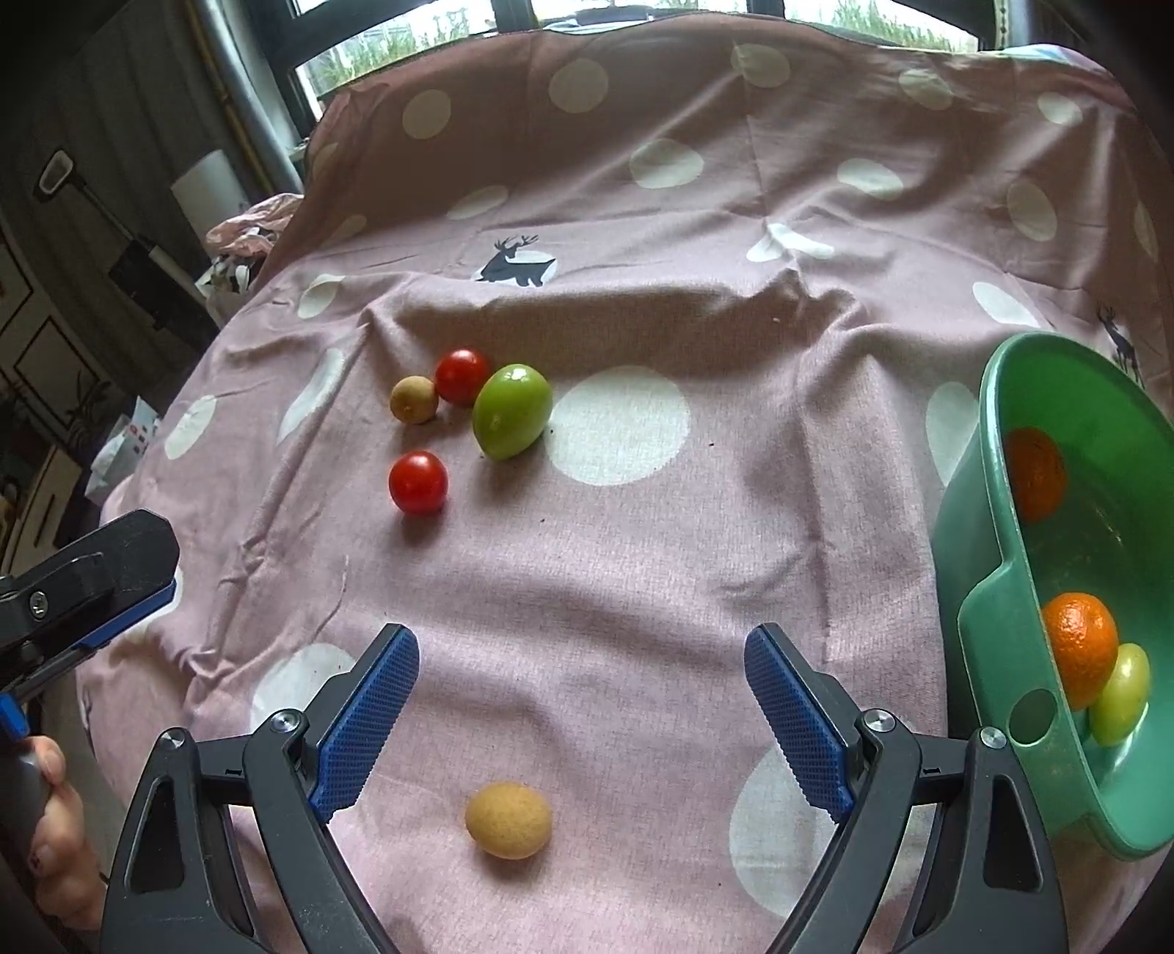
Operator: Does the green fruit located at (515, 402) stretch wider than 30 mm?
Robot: Yes.
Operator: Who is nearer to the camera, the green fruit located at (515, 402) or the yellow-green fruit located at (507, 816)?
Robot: The yellow-green fruit.
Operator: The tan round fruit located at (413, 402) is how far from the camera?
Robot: 219 mm.
